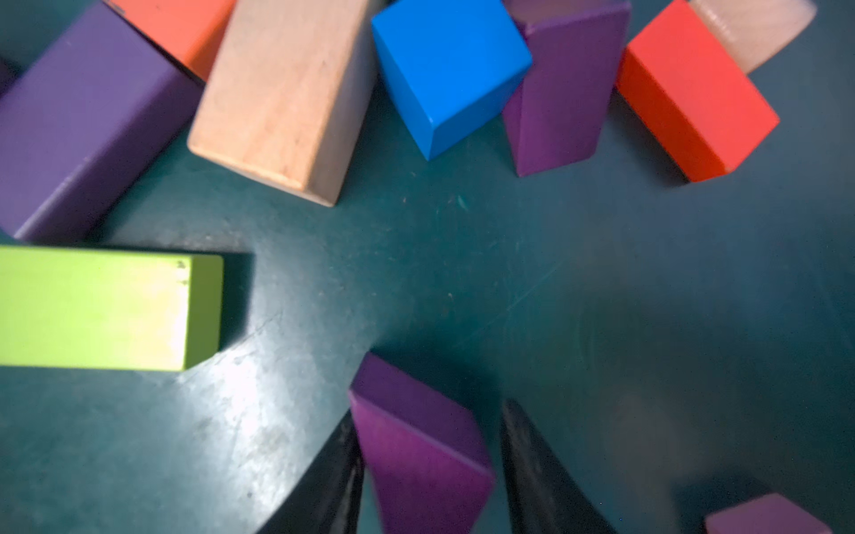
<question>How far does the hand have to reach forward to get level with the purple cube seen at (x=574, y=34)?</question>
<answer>3.0 cm.</answer>
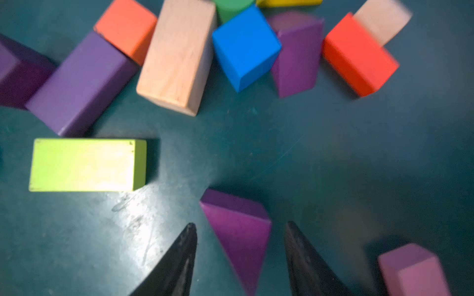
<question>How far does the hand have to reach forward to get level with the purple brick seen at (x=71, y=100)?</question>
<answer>4.1 cm.</answer>
